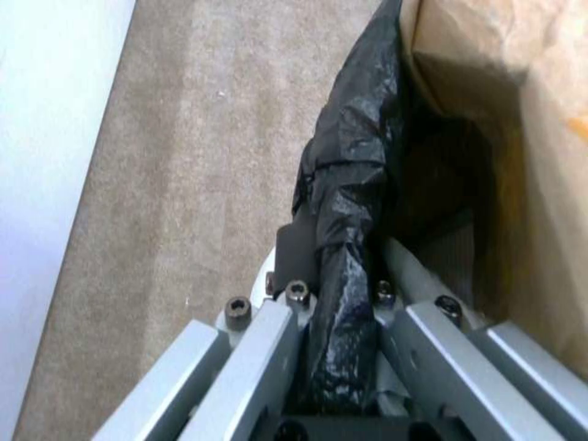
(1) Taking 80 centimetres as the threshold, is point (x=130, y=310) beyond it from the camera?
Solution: no
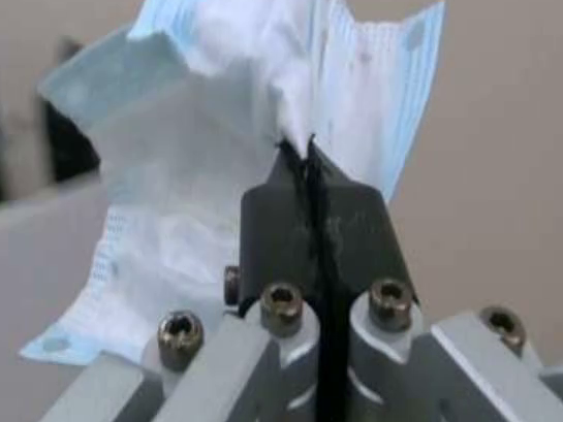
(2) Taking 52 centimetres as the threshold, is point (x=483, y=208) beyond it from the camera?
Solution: yes
